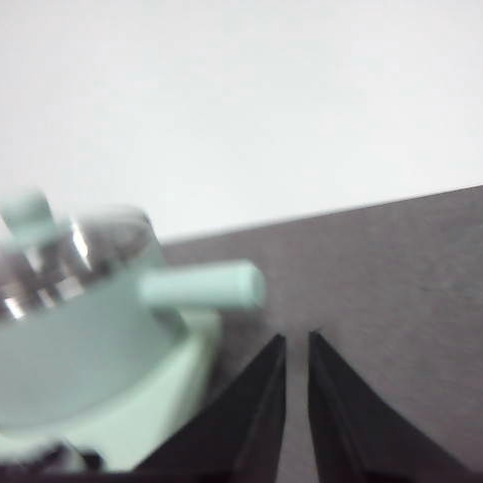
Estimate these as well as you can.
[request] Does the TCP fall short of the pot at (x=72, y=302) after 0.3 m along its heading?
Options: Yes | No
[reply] No
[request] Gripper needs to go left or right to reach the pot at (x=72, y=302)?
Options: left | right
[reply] left
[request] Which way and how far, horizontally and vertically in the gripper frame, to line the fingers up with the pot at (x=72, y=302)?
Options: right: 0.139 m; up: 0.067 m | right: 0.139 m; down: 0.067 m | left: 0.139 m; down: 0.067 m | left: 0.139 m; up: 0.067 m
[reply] left: 0.139 m; down: 0.067 m
